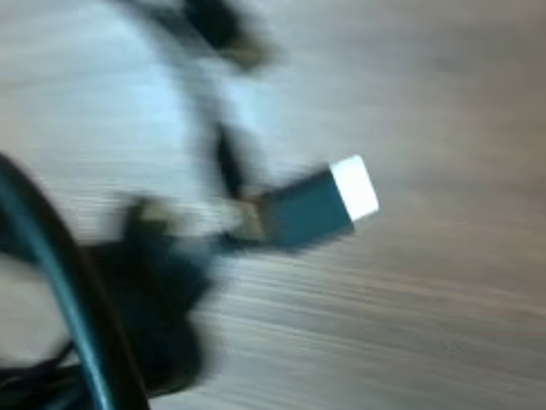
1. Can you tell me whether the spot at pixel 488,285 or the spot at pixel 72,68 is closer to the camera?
spot at pixel 488,285
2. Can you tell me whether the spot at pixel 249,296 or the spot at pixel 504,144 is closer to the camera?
spot at pixel 504,144
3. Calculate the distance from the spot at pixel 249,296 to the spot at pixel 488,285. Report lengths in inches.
4.3
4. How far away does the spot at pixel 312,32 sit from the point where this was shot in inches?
13.1
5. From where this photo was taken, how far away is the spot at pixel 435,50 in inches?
12.1
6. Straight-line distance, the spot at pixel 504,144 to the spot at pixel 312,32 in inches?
3.8
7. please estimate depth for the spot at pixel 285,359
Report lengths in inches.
13.7
